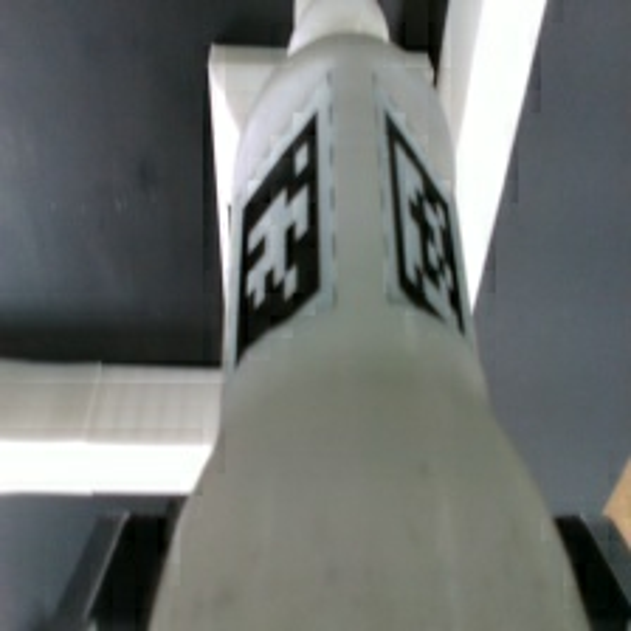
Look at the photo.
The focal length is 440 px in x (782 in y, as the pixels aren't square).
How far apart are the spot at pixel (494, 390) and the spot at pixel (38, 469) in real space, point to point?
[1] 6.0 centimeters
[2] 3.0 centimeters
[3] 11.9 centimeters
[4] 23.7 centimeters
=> [4]
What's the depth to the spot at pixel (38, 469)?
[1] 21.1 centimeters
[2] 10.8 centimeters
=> [1]
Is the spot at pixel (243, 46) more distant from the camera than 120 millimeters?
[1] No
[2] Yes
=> [2]
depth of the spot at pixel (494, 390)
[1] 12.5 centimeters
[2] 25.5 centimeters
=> [2]
